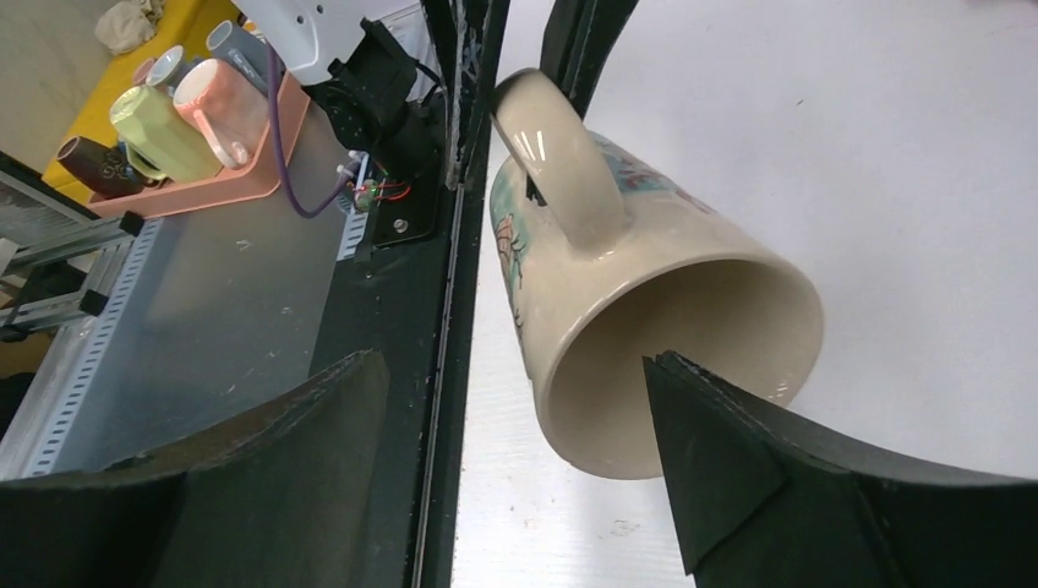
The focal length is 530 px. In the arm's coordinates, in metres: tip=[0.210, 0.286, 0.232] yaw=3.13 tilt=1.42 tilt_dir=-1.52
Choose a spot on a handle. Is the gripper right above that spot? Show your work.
Handle: at (552, 147)
Going straight down, the gripper lands at: (644, 486)
Error right in the image ≈ 0.028 m (measured parallel to the ground, though from here the point appears left of the landing spot)
Error up in the image ≈ 0.033 m
Image right, in the arm's axes = (cos(yaw), sin(yaw)) = (cos(3.13), sin(3.13)) = (-1.000, 0.012)
Image up, in the arm's axes = (-sin(yaw), cos(yaw)) = (-0.012, -1.000)
Move = error right × image right + error up × image up = 0.028 × (-1.000, 0.012) + 0.033 × (-0.012, -1.000) = (-0.028, -0.033) m
Target = tip + move = (0.210, 0.286) + (-0.028, -0.033) = (0.182, 0.253) m
Length of the move = √((-0.028)² + (-0.033)²) = 0.043 m
Lined up (within 0.02 m)? 0.043 ≥ 0.02, so no
